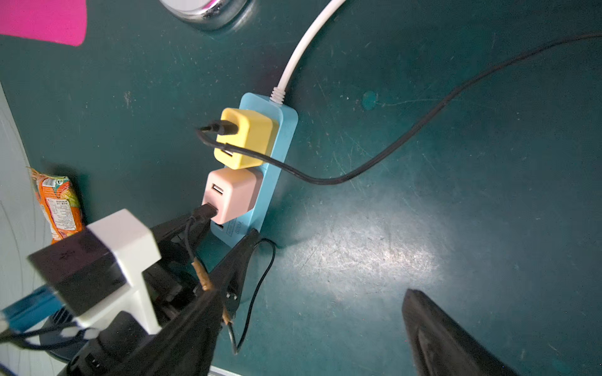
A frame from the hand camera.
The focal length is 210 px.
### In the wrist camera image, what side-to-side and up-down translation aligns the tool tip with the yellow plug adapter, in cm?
Left 4.1 centimeters, then up 4.8 centimeters.

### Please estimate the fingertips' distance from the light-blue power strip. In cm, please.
Approx. 16.7 centimeters.

